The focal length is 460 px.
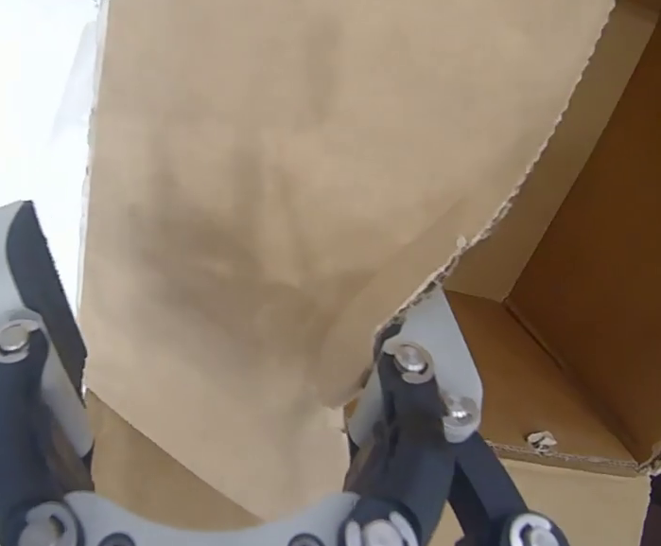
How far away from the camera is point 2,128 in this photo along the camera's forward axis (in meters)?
0.24

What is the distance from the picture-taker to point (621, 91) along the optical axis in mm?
324

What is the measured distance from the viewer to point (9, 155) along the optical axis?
9.91 inches

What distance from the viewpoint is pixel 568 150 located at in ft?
1.14

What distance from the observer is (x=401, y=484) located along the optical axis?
7.6 centimetres

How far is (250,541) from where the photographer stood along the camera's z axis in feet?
0.21

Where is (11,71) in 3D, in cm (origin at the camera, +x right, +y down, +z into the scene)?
(-19.1, -12.3, 22.8)

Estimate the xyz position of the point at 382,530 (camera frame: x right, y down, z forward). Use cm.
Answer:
(0.7, 3.6, 6.8)

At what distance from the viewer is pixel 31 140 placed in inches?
9.94

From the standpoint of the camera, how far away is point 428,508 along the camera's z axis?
7.5 cm

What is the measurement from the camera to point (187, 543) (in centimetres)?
6.1
